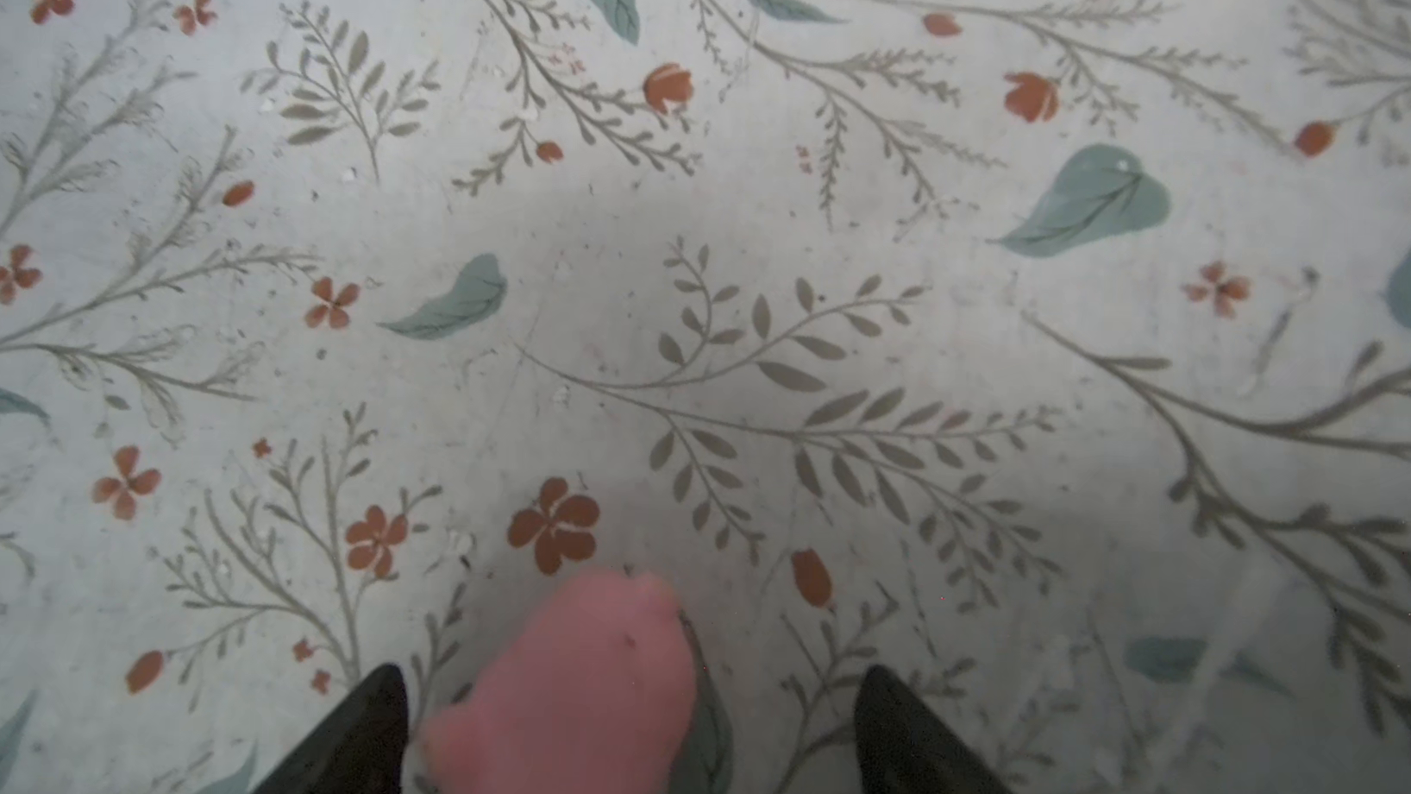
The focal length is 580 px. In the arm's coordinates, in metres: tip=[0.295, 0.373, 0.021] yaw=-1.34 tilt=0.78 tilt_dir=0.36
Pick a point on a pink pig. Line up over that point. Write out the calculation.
Pink pig: pixel (550, 758)
Going straight down, the gripper lands at: (625, 696)
Error right in the image ≈ -0.009 m
Error up in the image ≈ -0.005 m
Image right, in the arm's axes = (cos(yaw), sin(yaw)) = (cos(-1.34), sin(-1.34)) = (0.229, -0.973)
Image up, in the arm's axes = (-sin(yaw), cos(yaw)) = (0.973, 0.229)
Move = error right × image right + error up × image up = -0.009 × (0.229, -0.973) + (-0.005) × (0.973, 0.229) = (-0.007, 0.008) m
Target = tip + move = (0.295, 0.373) + (-0.007, 0.008) = (0.288, 0.381) m
Length of the move = √((-0.007)² + 0.008²) = 0.011 m
Already lined up (within 0.02 m)? 0.011 < 0.02, so yes
